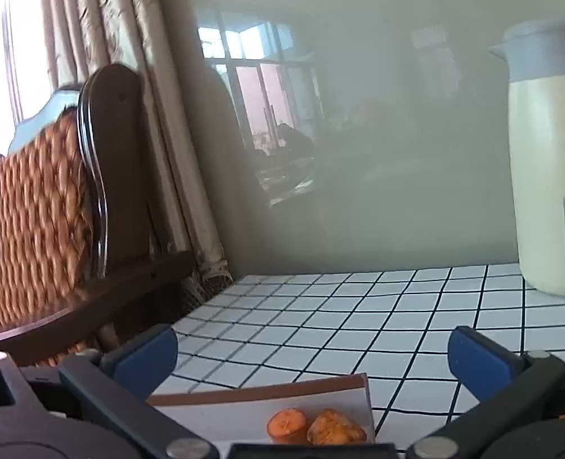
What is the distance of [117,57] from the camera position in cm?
67.7

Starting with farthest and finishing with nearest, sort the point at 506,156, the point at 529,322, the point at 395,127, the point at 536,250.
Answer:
1. the point at 395,127
2. the point at 506,156
3. the point at 536,250
4. the point at 529,322

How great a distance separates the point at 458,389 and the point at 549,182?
20.6cm

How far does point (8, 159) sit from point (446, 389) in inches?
37.78

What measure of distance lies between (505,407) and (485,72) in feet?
1.608

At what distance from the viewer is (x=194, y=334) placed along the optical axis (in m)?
0.503

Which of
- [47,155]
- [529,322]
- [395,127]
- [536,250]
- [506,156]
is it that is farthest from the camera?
[47,155]

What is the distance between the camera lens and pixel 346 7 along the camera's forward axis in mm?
513

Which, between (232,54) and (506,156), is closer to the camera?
(506,156)

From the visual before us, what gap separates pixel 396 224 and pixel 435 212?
0.191 ft

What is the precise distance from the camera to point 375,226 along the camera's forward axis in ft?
1.912

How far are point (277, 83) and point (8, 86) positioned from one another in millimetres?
1177

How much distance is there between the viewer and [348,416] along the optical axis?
248mm

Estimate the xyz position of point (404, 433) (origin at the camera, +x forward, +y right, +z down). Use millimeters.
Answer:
(251, 80, 138)

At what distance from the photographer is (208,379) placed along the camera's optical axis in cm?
38.9

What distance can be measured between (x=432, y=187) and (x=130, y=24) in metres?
0.572

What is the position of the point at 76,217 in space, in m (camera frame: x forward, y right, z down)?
(0.611, -0.328, -0.019)

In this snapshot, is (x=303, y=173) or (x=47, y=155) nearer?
(x=303, y=173)

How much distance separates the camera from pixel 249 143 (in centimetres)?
65.7

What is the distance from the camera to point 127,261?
24.73 inches

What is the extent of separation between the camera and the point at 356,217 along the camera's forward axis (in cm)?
59.5

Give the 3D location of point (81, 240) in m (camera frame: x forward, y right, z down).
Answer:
(0.608, -0.317, 0.017)

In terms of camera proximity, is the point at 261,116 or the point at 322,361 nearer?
the point at 322,361
